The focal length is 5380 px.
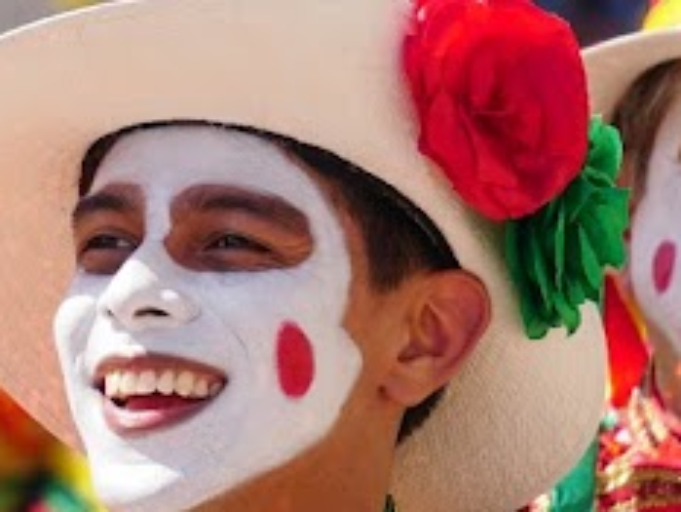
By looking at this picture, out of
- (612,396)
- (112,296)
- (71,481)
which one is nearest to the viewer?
(112,296)

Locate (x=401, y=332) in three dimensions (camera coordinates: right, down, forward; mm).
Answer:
(51, 63, 4494)

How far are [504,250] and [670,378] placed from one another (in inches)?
24.0

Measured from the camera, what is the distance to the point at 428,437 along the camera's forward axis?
4.66 meters

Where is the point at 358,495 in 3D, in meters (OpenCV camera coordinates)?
(0.01, 0.20, 4.48)

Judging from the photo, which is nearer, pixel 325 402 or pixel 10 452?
pixel 325 402

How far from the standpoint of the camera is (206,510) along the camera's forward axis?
14.5 feet

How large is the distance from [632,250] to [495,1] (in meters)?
0.64

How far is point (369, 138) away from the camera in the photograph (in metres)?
4.42

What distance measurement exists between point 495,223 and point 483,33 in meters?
0.22

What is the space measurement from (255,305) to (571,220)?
12.0 inches

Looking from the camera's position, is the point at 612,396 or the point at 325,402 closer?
the point at 325,402

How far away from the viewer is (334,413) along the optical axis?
14.5 ft

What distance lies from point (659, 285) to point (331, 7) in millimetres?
700

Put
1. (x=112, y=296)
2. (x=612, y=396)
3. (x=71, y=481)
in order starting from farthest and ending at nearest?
(x=71, y=481) > (x=612, y=396) > (x=112, y=296)

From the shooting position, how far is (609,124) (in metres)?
5.10

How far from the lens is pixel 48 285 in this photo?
4.80 metres

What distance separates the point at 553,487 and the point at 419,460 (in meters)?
0.20

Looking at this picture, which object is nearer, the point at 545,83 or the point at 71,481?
the point at 545,83

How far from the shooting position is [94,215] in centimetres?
446

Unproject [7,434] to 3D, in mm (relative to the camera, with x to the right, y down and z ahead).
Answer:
(-494, 264, 7972)

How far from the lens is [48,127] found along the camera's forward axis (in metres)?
4.58

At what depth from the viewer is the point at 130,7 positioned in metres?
4.39
